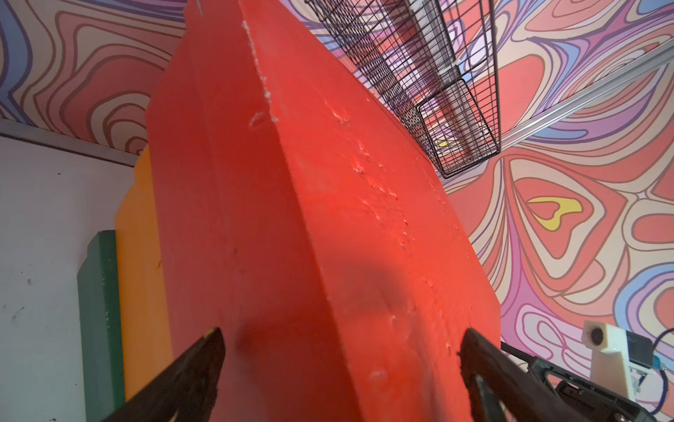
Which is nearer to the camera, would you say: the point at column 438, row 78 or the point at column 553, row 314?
The point at column 438, row 78

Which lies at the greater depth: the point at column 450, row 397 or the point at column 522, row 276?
The point at column 522, row 276

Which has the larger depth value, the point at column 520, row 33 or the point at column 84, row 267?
The point at column 520, row 33

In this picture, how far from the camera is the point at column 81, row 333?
25.7 centimetres

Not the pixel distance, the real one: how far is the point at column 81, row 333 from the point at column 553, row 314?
89.1 centimetres

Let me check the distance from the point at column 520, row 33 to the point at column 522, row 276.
53.9 centimetres

